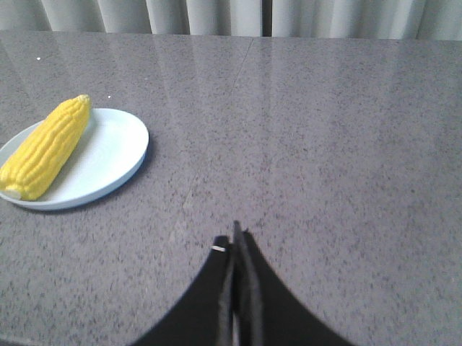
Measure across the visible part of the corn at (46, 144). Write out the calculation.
Actual span ≈ 4.9 cm
Edges: (32, 132), (66, 161)
Apparent span = sqrt((66 - 32)^2 + (161 - 132)^2) = 45 px
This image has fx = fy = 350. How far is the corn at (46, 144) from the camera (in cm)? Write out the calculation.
Depth = focal length * actual span / apparent span = 350 * 4.9 / 45 = 38.1 cm
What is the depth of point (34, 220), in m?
0.38
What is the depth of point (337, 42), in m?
0.68
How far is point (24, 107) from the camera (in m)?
0.56
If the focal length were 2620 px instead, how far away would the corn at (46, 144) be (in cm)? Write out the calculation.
Depth = focal length * actual span / apparent span = 2620 * 4.9 / 45 = 285.3 cm
